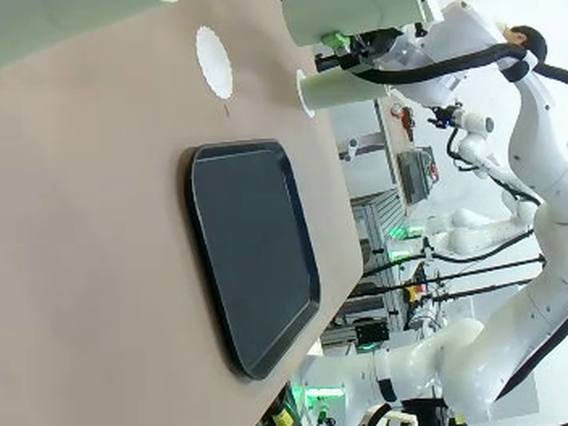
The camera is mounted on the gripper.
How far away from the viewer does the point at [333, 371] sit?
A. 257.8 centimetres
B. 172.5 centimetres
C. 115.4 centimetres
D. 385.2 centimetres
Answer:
C. 115.4 centimetres
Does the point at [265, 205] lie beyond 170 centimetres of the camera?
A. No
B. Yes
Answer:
A. No
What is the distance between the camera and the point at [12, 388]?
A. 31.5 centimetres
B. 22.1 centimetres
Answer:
A. 31.5 centimetres
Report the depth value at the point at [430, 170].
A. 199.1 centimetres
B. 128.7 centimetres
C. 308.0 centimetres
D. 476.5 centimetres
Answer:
C. 308.0 centimetres
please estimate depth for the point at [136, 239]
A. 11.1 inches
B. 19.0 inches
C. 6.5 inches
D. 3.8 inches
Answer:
B. 19.0 inches
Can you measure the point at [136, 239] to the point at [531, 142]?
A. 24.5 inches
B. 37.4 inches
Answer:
A. 24.5 inches
